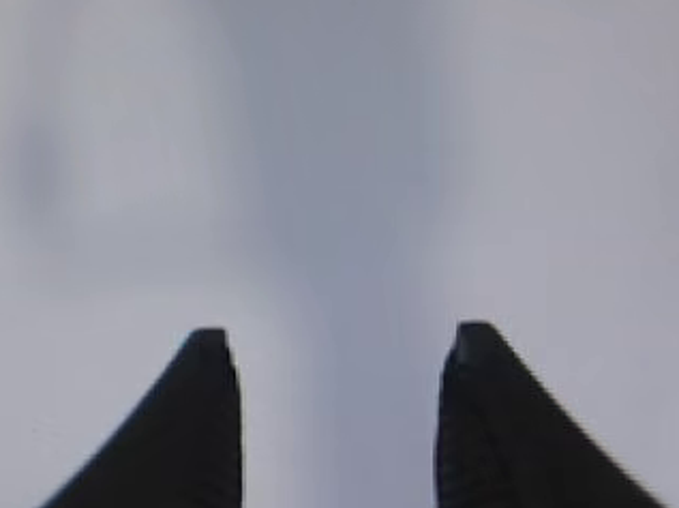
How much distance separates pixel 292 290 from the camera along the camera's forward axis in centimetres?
34.9

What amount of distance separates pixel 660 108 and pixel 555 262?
63mm

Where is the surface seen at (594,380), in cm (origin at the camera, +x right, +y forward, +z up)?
(8.6, 36.2, -4.2)

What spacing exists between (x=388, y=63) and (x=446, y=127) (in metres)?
0.029

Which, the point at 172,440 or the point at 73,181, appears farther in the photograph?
the point at 73,181

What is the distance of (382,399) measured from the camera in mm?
356

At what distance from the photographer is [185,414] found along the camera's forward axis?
3.83 inches

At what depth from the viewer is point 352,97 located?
34.2 centimetres

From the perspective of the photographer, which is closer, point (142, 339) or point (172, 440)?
point (172, 440)

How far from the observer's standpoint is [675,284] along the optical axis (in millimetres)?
360

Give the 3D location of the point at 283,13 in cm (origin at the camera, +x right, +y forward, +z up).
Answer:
(-1.8, 33.6, 7.8)

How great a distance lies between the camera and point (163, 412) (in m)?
0.098

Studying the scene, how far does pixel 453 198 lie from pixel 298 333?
0.068m

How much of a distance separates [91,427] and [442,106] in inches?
6.10

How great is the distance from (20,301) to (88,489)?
269mm

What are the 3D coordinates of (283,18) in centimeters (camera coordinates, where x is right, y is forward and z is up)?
(-1.8, 33.6, 7.7)

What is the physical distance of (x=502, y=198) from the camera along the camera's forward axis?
1.151 ft

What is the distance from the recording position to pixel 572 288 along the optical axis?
1.171 ft

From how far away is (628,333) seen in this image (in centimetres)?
36.1

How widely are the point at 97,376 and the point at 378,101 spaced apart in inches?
5.01
